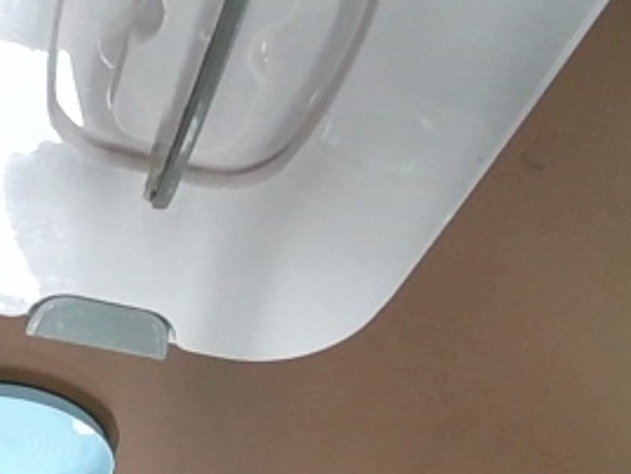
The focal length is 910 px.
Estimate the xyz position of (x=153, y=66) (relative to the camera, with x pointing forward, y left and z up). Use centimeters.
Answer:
(30.3, 5.4, 5.6)

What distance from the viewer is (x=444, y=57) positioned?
1.037 ft

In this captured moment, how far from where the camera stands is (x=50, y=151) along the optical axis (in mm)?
321

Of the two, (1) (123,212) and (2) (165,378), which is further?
(2) (165,378)

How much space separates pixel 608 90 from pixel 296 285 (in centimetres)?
23.9

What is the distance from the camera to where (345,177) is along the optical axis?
0.35m

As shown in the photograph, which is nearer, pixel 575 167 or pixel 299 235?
pixel 299 235

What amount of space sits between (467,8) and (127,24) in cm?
10.7

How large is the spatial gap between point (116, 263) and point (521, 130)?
10.69 inches

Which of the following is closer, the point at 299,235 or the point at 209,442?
the point at 299,235

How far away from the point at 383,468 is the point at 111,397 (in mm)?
248

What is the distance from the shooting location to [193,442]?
74.0 centimetres

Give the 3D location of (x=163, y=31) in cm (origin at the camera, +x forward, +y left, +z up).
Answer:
(29.5, 4.9, 6.6)

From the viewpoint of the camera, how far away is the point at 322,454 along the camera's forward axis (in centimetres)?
76.5

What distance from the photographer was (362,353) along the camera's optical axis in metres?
0.67

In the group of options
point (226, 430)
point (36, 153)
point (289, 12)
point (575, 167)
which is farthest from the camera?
point (226, 430)

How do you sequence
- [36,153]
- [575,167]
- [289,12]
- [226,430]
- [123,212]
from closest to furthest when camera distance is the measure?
[289,12], [36,153], [123,212], [575,167], [226,430]

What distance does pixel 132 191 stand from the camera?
0.34 metres

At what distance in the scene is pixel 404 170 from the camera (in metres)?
0.35

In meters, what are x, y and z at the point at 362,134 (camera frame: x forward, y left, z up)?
(0.334, -0.015, 0.035)

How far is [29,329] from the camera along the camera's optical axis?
1.262 feet

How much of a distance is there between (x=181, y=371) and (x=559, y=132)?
307 millimetres
